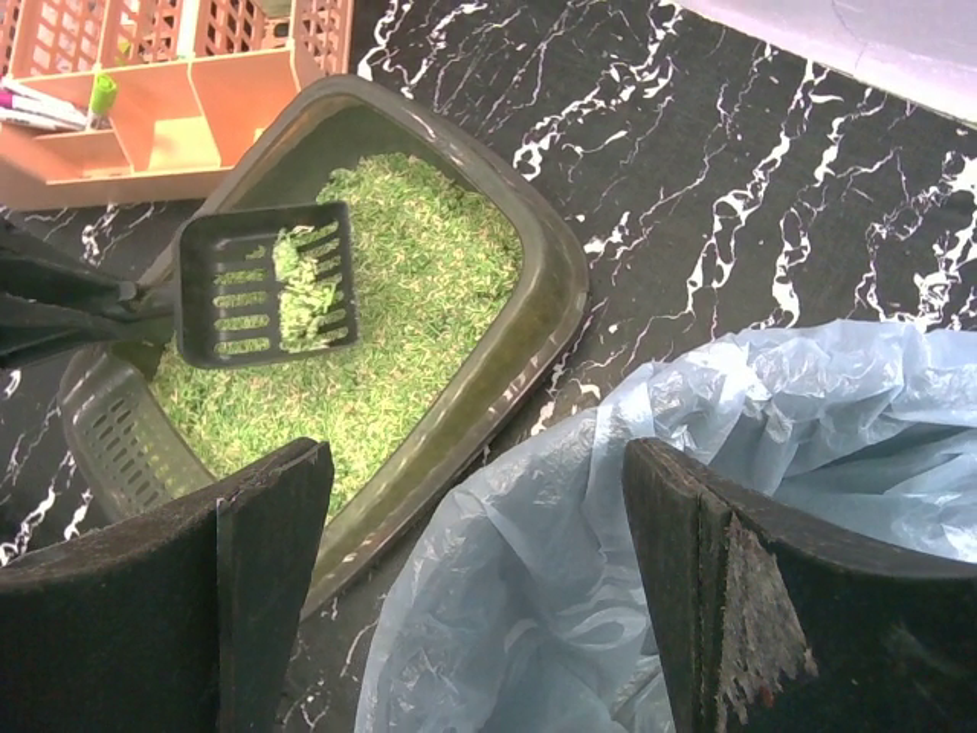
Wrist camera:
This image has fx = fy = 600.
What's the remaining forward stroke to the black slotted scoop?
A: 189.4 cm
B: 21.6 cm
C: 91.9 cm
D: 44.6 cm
B: 21.6 cm
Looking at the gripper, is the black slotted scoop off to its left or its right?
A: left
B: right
A: left
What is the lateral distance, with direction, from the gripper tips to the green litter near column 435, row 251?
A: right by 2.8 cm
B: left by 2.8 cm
B: left by 2.8 cm
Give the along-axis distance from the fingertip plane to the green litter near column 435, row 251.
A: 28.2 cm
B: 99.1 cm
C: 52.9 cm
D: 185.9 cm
A: 28.2 cm
